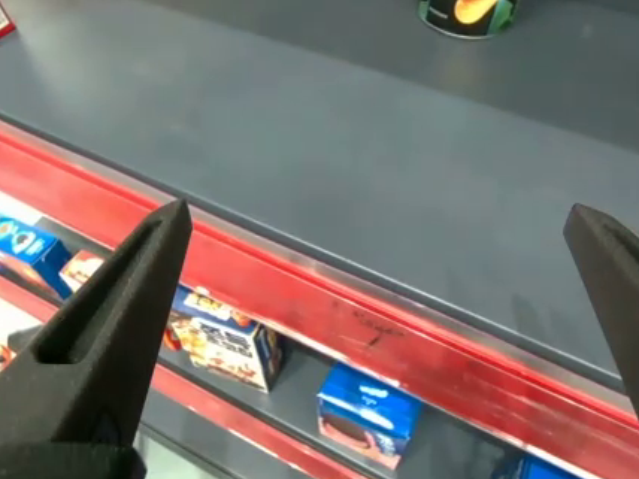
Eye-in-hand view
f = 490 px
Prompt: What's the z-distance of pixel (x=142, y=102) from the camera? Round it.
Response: 31 cm.

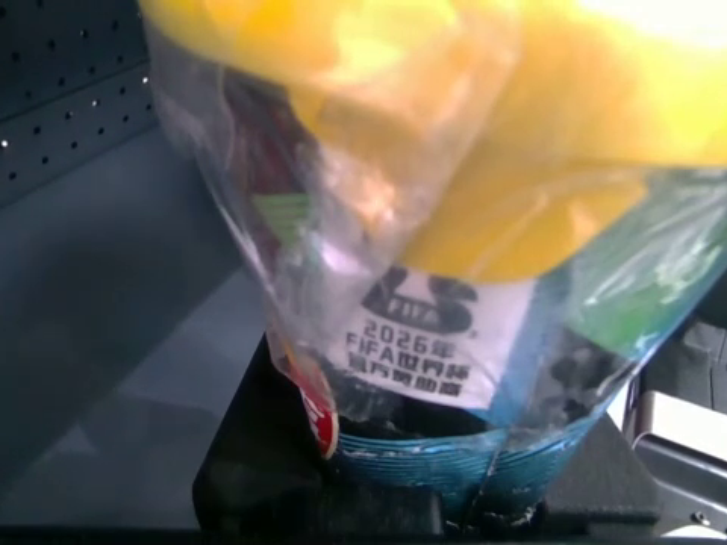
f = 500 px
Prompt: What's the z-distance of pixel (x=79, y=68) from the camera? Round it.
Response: 33 cm.

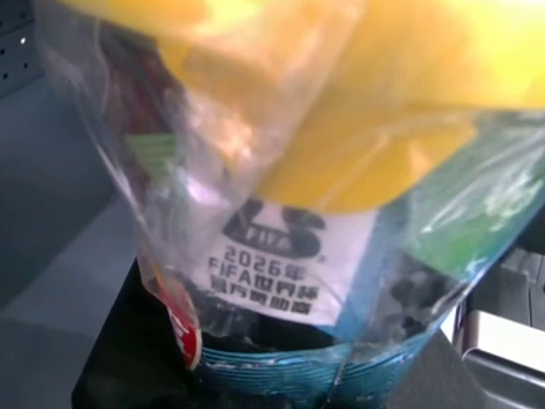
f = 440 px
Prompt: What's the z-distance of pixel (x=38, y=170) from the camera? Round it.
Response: 34 cm.

